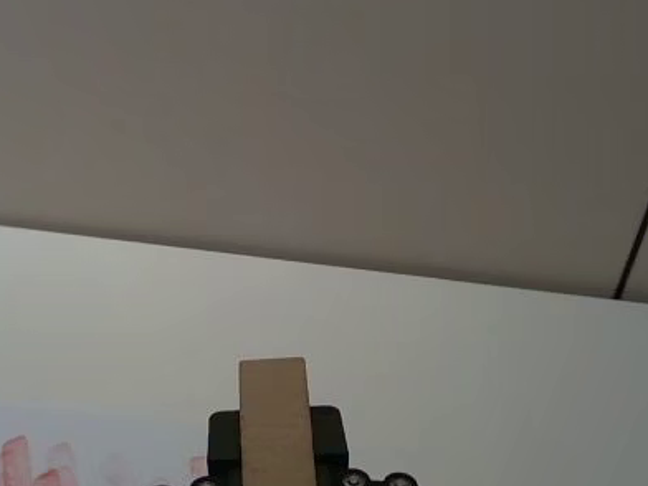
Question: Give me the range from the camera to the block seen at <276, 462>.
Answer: 15.7cm

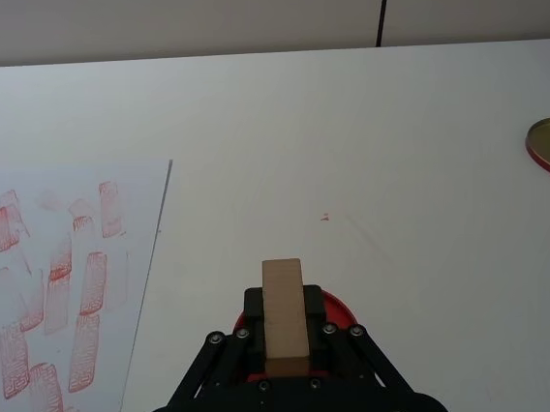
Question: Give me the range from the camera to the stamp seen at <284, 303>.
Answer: 16.2cm

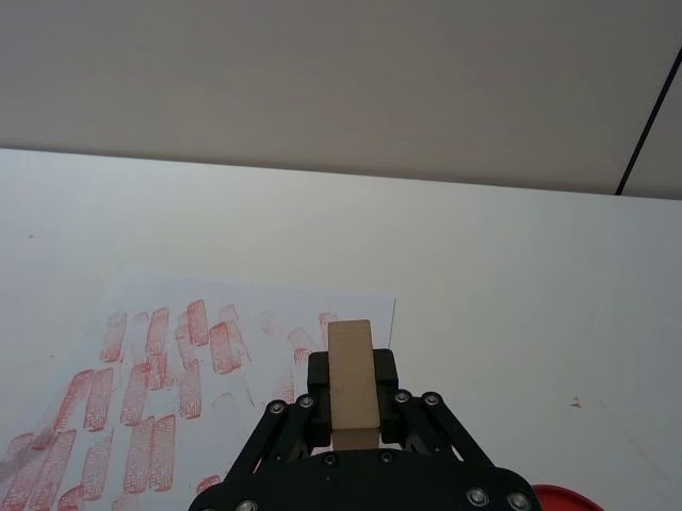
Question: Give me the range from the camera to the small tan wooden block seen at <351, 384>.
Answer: 15.8cm

